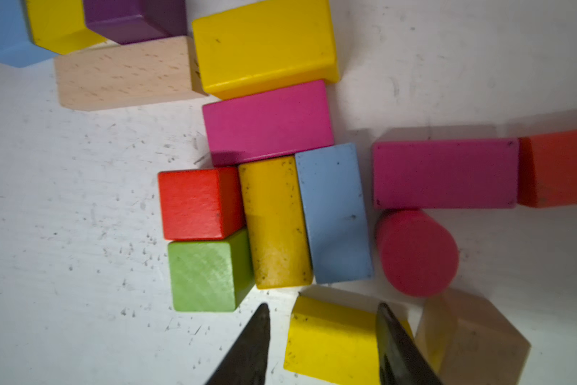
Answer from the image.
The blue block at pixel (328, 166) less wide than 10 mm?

Nope.

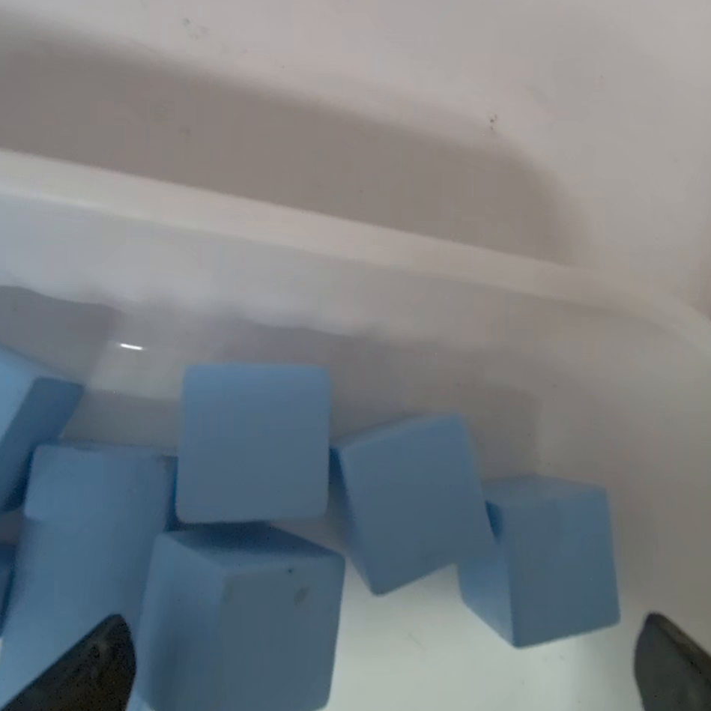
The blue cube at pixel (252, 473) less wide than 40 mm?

Yep.

